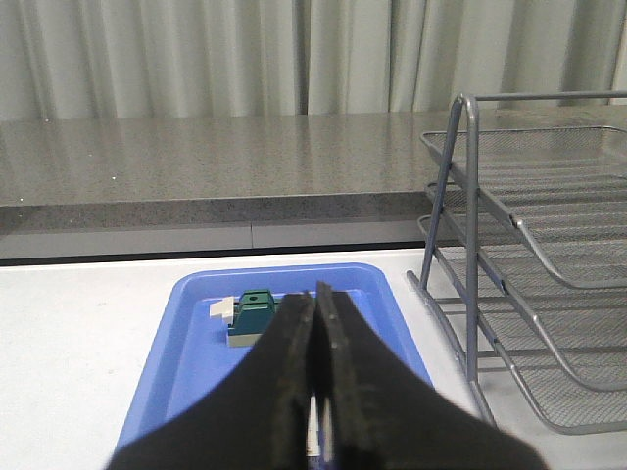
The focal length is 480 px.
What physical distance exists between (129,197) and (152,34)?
666mm

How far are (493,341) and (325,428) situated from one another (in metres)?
0.370

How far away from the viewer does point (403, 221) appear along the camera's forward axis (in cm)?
72.6

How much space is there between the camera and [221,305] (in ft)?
1.736

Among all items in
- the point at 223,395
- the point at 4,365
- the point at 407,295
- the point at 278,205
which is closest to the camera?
the point at 223,395

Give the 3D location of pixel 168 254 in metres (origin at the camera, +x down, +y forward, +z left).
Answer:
(0.062, 0.730, 0.222)

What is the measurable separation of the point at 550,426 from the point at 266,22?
1.085m

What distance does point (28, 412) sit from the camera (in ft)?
1.465

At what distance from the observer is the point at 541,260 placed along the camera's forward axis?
0.345 m

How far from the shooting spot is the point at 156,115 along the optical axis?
1283 millimetres

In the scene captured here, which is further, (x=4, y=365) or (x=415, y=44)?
(x=415, y=44)

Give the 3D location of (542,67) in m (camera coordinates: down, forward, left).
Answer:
(-0.380, 1.258, -0.592)

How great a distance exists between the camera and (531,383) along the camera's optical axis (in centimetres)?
46.1

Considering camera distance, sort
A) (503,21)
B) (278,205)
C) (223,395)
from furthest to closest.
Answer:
(503,21)
(278,205)
(223,395)

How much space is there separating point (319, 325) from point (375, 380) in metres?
0.032

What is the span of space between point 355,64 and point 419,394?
1.222m

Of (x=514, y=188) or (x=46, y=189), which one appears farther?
(x=46, y=189)

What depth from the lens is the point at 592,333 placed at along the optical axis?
0.511m

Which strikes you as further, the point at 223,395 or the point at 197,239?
the point at 197,239

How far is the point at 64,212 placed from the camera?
683 millimetres

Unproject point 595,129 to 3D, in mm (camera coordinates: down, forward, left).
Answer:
(-111, 640, -371)

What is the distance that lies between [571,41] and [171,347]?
1.232m

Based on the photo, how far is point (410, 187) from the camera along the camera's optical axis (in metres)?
0.721
